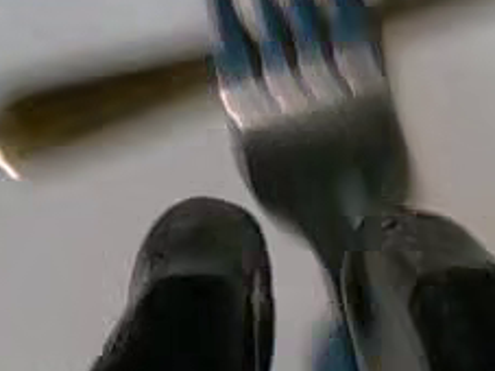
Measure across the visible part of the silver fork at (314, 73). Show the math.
Physical size ≈ 2.6 cm
Opposite edges: (222, 95), (383, 58)
Size in pixels = sqrt((383 - 222)^2 + (95 - 58)^2) = 165 px
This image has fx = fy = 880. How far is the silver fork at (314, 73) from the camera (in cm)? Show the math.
Depth = focal length * physical size / size in pixels = 880 * 2.6 / 165 = 13.9 cm
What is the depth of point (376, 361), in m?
0.092
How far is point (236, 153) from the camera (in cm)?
13.8
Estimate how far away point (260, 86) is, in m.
0.141
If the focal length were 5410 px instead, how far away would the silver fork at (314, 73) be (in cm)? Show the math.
Depth = focal length * physical size / size in pixels = 5410 * 2.6 / 165 = 85.2 cm
